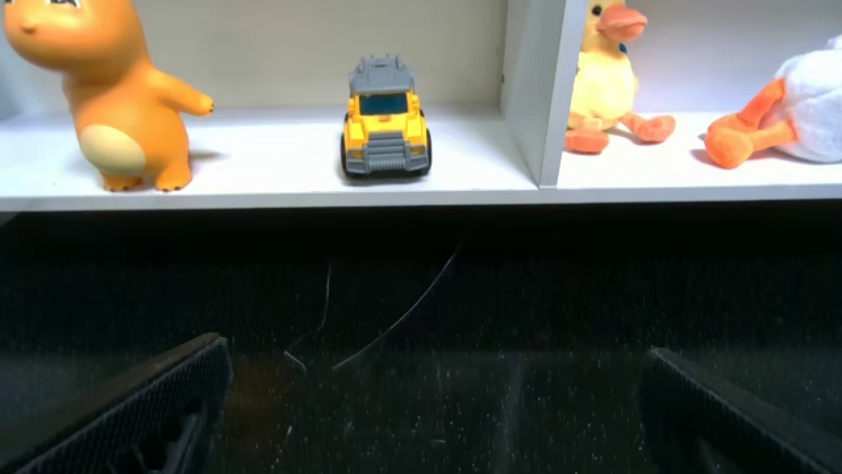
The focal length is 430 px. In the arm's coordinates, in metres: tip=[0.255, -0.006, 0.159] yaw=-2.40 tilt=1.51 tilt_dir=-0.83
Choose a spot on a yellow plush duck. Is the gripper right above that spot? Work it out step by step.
Yellow plush duck: pixel (607, 86)
Going straight down, the gripper lands: below the image
Offset right in the image ≈ 0.136 m
Offset up in the image ≈ 0.292 m
Image right, in the arm's axes = (cos(yaw), sin(yaw)) = (cos(-2.40), sin(-2.40)) = (-0.737, -0.675)
Image up, in the arm's axes = (-sin(yaw), cos(yaw)) = (0.675, -0.737)
Move = offset right × image right + offset up × image up = 0.136 × (-0.737, -0.675) + 0.292 × (0.675, -0.737) = (0.097, -0.307) m
Target = tip + move = (0.255, -0.006) + (0.097, -0.307) = (0.352, -0.313) m
Length of the move = √(0.097² + (-0.307)²) = 0.322 m
Lined up (within 0.02 m)? 0.322 ≥ 0.02, so no
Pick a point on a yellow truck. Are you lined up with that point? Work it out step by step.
Yellow truck: pixel (387, 144)
Going straight down, the gripper lands: below the image
Offset right in the image ≈ -0.030 m
Offset up in the image ≈ 0.207 m
Image right, in the arm's axes = (cos(yaw), sin(yaw)) = (cos(-2.40), sin(-2.40)) = (-0.737, -0.675)
Image up, in the arm's axes = (-sin(yaw), cos(yaw)) = (0.675, -0.737)
Move = offset right × image right + offset up × image up = -0.030 × (-0.737, -0.675) + 0.207 × (0.675, -0.737) = (0.162, -0.132) m
Target = tip + move = (0.255, -0.006) + (0.162, -0.132) = (0.417, -0.138) m
Length of the move = √(0.162² + (-0.132)²) = 0.209 m
Lined up (within 0.02 m)? 0.209 ≥ 0.02, so no
